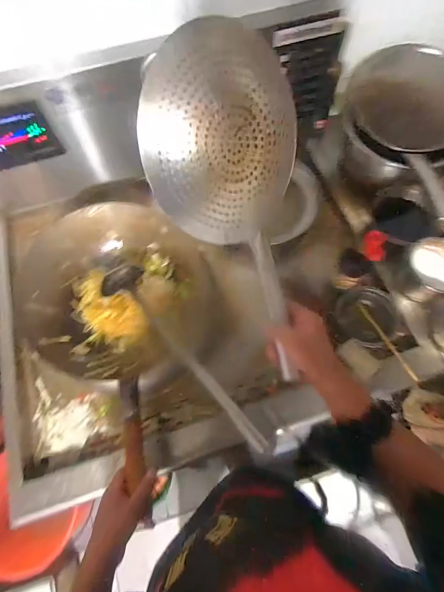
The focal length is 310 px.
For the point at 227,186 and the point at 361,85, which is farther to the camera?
the point at 361,85

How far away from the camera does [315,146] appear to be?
0.855 meters

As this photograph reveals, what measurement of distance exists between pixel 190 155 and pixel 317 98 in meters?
0.449

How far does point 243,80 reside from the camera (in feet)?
1.476

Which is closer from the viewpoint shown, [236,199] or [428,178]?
[236,199]

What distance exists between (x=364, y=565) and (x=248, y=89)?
0.658 meters

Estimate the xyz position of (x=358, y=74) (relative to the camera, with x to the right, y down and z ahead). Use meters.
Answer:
(0.343, -0.558, 0.776)

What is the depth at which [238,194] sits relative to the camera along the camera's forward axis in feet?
1.774

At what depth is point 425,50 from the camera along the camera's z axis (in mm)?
675

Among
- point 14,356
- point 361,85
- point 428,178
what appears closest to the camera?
point 428,178

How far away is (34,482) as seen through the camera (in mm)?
607

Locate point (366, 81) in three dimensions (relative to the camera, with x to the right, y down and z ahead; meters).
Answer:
(0.358, -0.534, 0.767)

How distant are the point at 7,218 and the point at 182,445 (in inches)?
27.83

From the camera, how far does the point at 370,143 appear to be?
727 mm

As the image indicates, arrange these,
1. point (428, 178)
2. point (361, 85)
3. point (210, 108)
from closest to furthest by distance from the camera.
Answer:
point (210, 108)
point (428, 178)
point (361, 85)

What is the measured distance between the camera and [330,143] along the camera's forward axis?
854 millimetres

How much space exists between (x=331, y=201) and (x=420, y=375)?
0.462 metres

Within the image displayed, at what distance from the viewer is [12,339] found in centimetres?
70.9

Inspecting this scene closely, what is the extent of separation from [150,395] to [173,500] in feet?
2.499

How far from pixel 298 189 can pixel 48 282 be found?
66.3cm

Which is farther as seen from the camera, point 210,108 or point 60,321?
point 60,321

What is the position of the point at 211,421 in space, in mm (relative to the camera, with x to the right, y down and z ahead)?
(-24, 282, 692)

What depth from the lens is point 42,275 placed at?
27.33 inches
